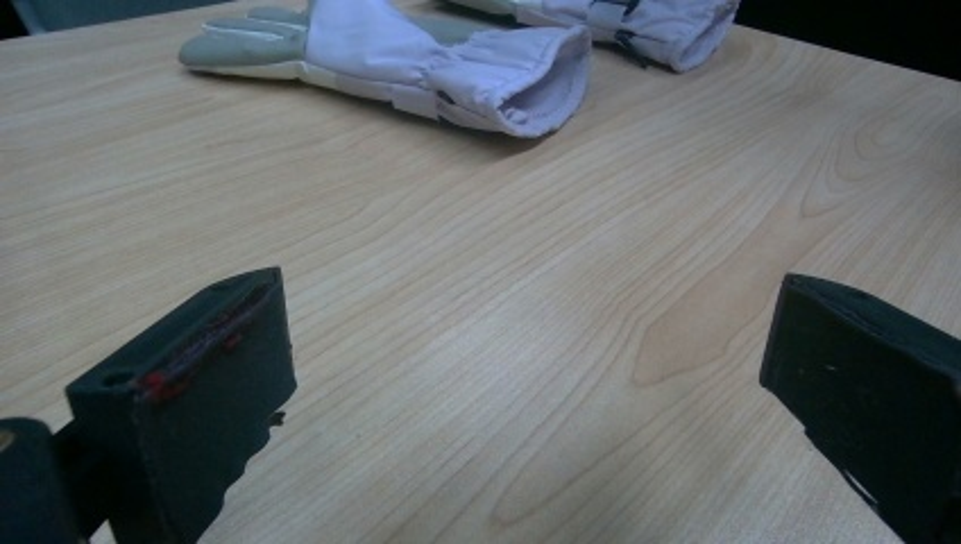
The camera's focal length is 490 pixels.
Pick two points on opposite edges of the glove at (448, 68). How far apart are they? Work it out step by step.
Physical size ≈ 23.4 cm
Edges: (203, 34), (585, 87)
Apparent size = √((585 − 203)² + (87 − 34)²) = 386 px
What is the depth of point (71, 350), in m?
0.151
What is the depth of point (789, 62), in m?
0.350
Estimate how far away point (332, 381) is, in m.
0.146
